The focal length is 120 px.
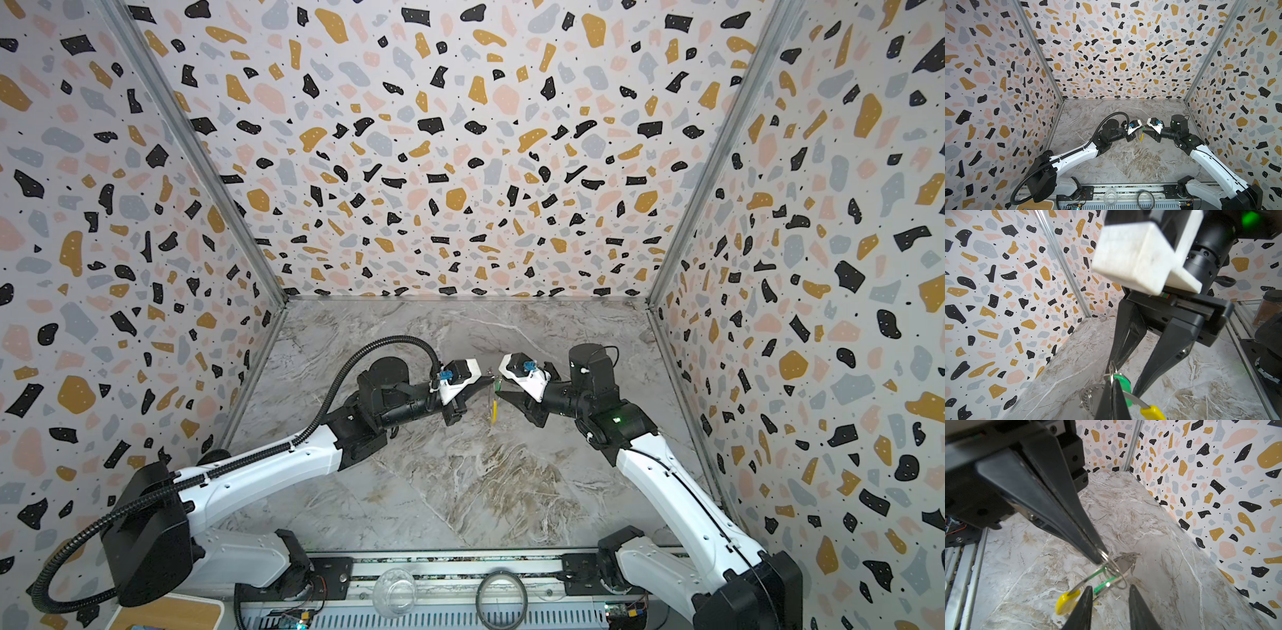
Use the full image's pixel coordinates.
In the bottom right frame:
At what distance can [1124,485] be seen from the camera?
69.5cm

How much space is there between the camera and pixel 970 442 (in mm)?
60

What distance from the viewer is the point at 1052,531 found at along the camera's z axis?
0.101 meters

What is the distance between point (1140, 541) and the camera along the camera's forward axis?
0.459m

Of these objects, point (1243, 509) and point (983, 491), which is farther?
point (1243, 509)

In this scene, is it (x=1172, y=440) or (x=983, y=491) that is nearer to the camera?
(x=983, y=491)

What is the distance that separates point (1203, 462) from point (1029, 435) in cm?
59.6

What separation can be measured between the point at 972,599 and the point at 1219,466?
31.45 inches

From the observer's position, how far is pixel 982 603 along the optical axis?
26.2 centimetres

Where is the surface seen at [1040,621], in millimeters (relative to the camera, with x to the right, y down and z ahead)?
(-157, 204, 263)

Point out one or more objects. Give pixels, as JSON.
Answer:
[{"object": "keyring", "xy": [1115, 574]}]

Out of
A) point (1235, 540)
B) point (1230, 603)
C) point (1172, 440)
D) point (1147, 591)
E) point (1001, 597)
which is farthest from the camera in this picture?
point (1172, 440)

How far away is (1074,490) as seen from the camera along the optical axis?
72mm

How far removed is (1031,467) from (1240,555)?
2.052ft

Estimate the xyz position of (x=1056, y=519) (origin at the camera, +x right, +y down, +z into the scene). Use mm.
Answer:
(-31, -2, 66)

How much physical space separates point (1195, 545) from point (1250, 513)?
8.19 inches

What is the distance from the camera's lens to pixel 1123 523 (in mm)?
503

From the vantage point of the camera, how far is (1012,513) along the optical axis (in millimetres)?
110
